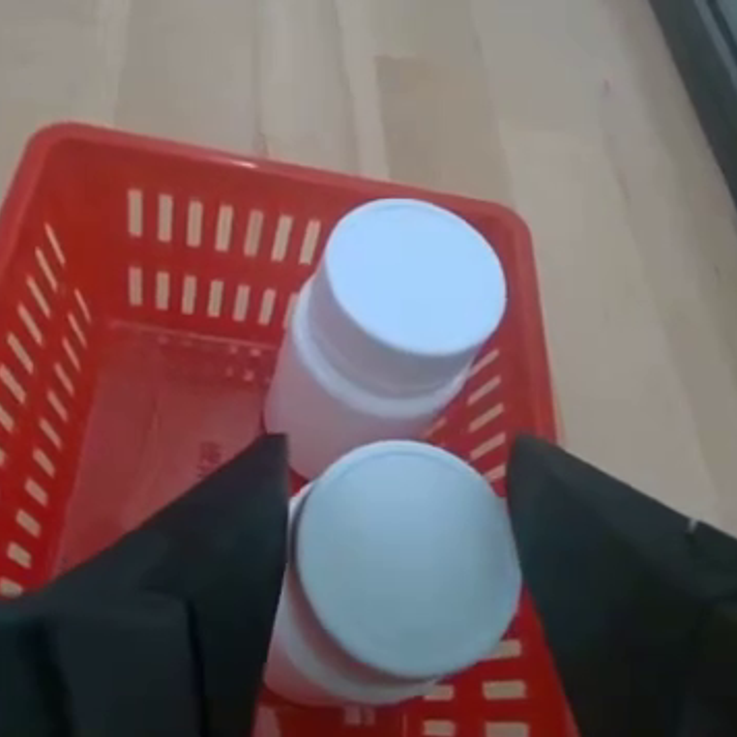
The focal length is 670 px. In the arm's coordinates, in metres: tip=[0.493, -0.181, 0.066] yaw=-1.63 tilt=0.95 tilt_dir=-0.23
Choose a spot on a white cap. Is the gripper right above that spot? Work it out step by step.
White cap: at (330, 543)
Going straight down, the gripper lands at: (397, 486)
Gap right in the image ≈ -0.011 m
Gap up in the image ≈ -0.011 m
Image right, in the arm's axes = (cos(yaw), sin(yaw)) = (cos(-1.63), sin(-1.63)) = (-0.059, -0.998)
Image up, in the arm's axes = (-sin(yaw), cos(yaw)) = (0.998, -0.059)
Move = gap right × image right + gap up × image up = -0.011 × (-0.059, -0.998) + (-0.011) × (0.998, -0.059) = (-0.010, 0.012) m
Target = tip + move = (0.493, -0.181) + (-0.010, 0.012) = (0.483, -0.169) m
Distance to move = √((-0.010)² + 0.012²) = 0.016 m
Lined up (within 0.02 m)? 0.016 < 0.02, so yes
